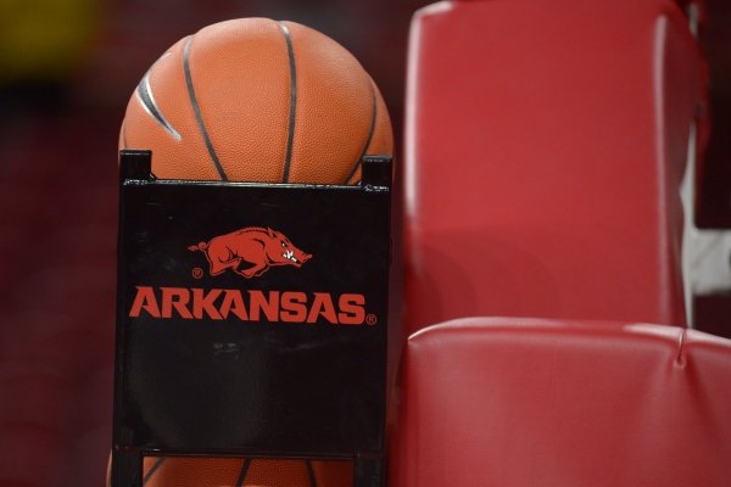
What distance separates the word arkansas at (246, 306) from the red razorback logo at (250, 251)? (in meters) Just the number. -> 0.05
What's the end-to-end length of the word arkansas? (in meters) Just the number. -> 0.19
What is the true length of the red razorback logo, not its size in pixels? (in meters) Just the number. -> 0.10
Tell me the actual length of the orange basketball at (258, 106). (in meters) Just the number. -> 0.23
